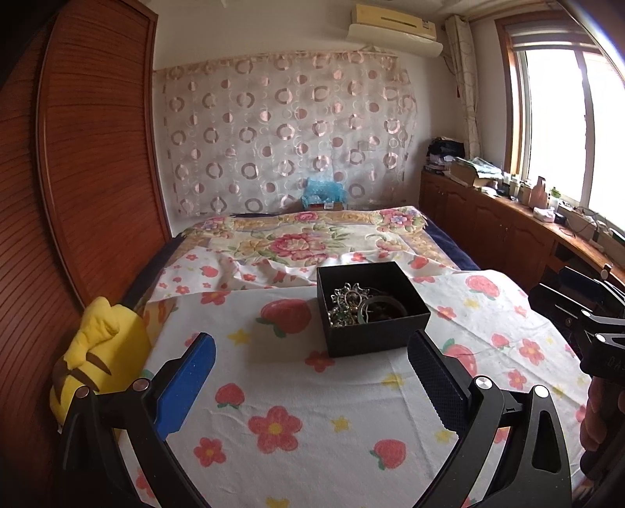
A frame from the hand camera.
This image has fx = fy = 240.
Operator: Pixel [340, 70] is it farther from camera than pixel [301, 425]?
Robot: Yes.
Operator: How far does pixel [197, 82] lie from the point of view of this shot? Round it.
Robot: 143 centimeters.
Operator: Can you estimate how far pixel [291, 185] is from pixel [197, 82]? Round it.
Robot: 132 centimeters.
Operator: need distance pixel [301, 425] to pixel [493, 140]
Round it.
Robot: 233 centimeters.
Operator: Tell me how far into the scene pixel [407, 366] sits, measured from the camera. Round it.
Robot: 26 centimeters.
Operator: Where along the depth axis is pixel [218, 69], counting from the camera? Round it.
Robot: 140 centimeters.
Operator: Camera distance of pixel [493, 140]? Round it.
Robot: 140 centimeters.
Operator: Is pixel [291, 185] less than 300 centimeters from the camera?
Robot: Yes.
